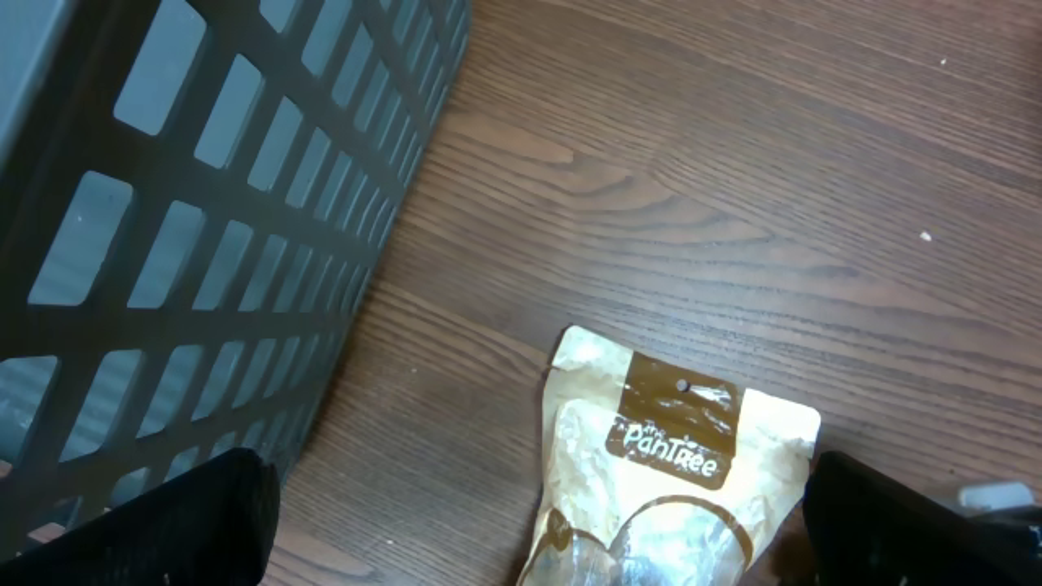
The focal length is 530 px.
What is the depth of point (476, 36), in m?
0.344
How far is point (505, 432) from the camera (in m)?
0.324
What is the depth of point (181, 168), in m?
0.117
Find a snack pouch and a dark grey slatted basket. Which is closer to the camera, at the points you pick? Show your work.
Snack pouch: at (678, 450), depth ≈ 30.0 cm
Dark grey slatted basket: at (218, 121), depth ≈ 12.3 cm
Comparison: 12.3 < 30.0
Closer: dark grey slatted basket
